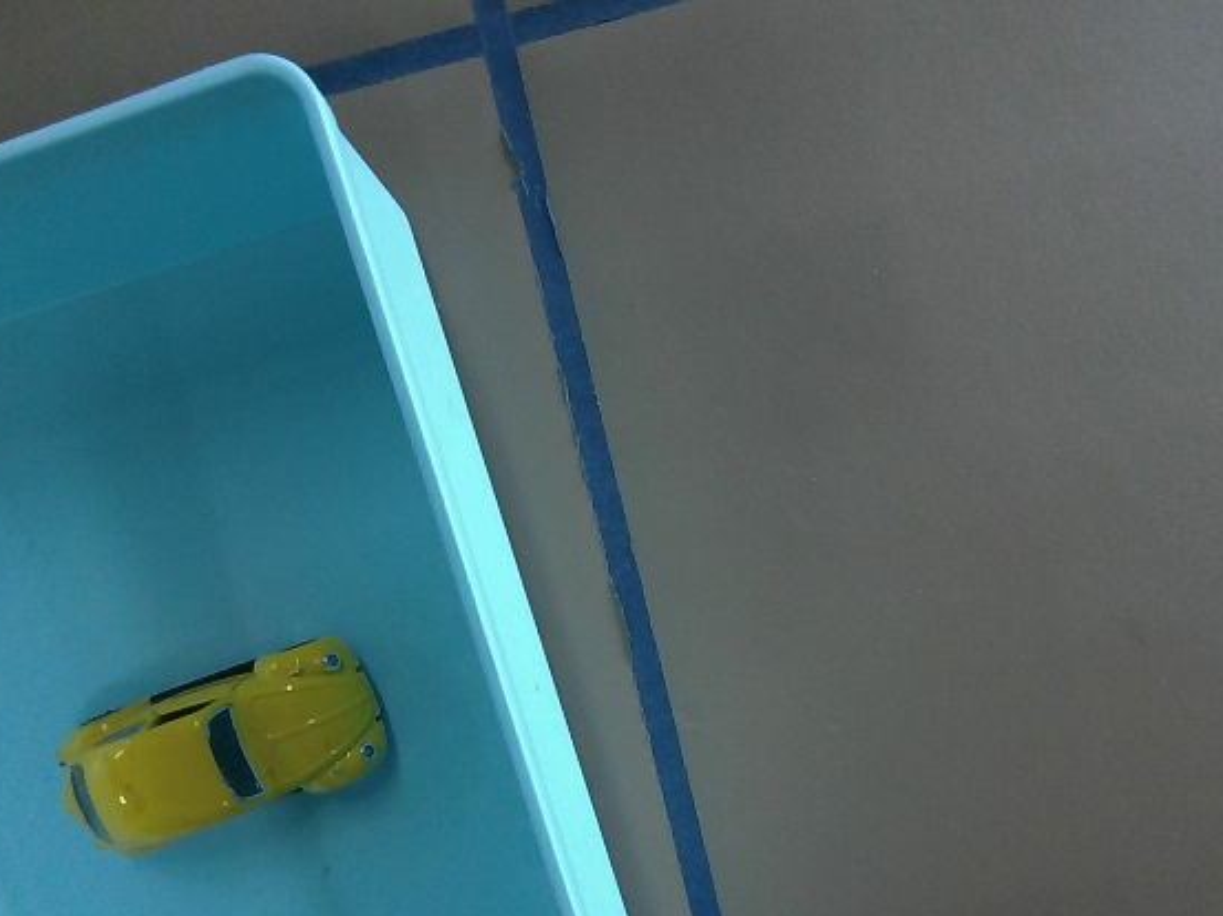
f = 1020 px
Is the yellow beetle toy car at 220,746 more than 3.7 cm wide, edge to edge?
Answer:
yes
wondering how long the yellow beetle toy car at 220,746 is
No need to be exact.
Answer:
~10 cm
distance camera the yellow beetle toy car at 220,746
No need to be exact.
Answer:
~32 cm
